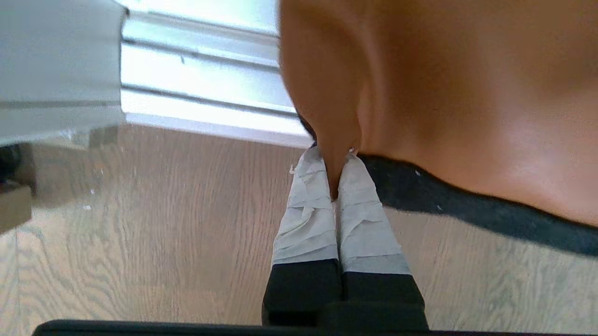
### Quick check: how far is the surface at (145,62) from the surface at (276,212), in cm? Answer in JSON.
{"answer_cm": 22.4}

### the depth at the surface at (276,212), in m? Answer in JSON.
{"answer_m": 0.395}

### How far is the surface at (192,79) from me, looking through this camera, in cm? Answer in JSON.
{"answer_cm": 28.0}

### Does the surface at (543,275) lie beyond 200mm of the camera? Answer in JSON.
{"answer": true}

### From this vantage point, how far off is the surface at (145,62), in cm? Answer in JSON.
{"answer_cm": 27.2}

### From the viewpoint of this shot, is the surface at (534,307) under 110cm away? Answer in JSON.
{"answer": true}

